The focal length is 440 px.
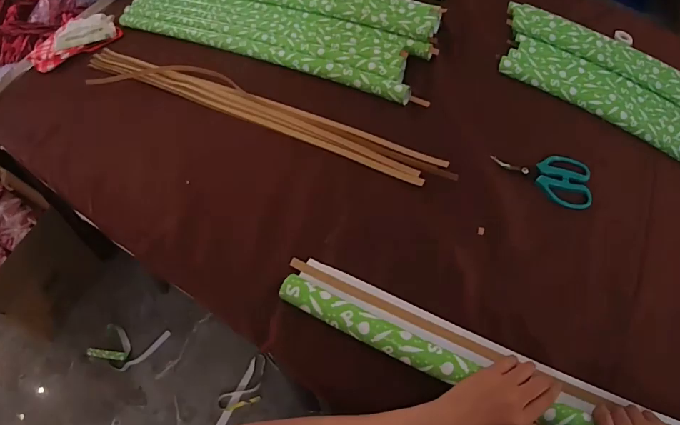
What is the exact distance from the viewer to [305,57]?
27.20 inches

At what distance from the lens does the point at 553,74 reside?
2.087 feet

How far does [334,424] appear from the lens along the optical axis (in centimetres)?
36.0

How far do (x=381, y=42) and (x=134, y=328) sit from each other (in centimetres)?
114.8

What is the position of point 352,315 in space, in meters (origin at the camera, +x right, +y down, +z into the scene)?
(0.015, 0.104, 0.442)

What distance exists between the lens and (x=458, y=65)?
0.690 m

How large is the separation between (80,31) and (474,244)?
36.78 inches

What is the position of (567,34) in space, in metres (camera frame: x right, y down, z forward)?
(0.418, -0.300, 0.659)

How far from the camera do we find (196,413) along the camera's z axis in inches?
43.63

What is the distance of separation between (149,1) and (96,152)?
1.538 feet

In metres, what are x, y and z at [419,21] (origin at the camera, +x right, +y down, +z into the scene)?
(0.146, -0.321, 0.694)

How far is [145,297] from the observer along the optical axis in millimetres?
1353

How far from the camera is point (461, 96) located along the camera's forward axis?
2.111 ft

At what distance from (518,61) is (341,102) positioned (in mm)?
309

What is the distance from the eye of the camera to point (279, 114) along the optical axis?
0.642 metres

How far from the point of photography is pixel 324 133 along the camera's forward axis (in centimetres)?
61.7
